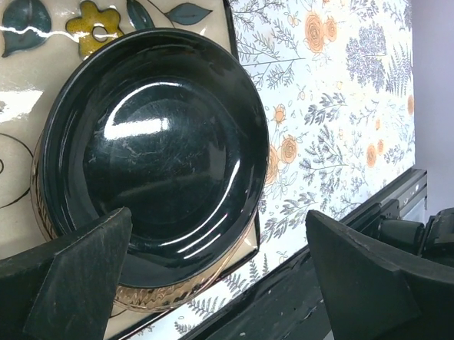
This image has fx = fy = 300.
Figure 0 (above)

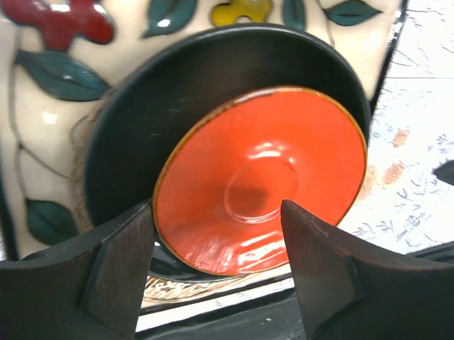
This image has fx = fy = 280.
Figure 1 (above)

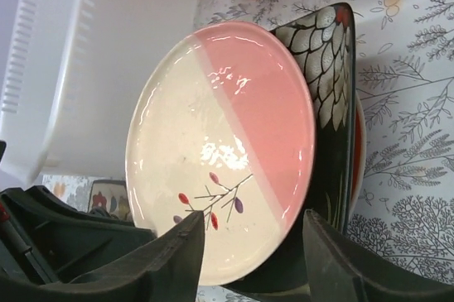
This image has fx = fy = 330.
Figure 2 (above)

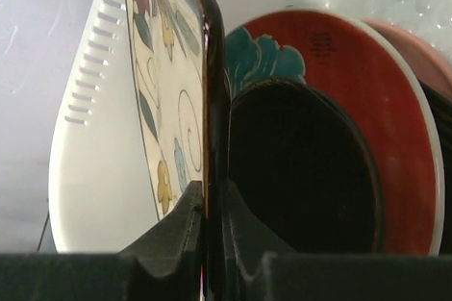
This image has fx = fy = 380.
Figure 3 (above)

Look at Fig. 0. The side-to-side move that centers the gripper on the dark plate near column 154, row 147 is 3.7 centimeters to the left.
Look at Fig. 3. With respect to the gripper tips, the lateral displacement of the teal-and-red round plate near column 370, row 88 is 8.0 centimeters to the right.
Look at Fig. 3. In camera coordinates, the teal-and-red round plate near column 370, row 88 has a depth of 19.3 centimeters.
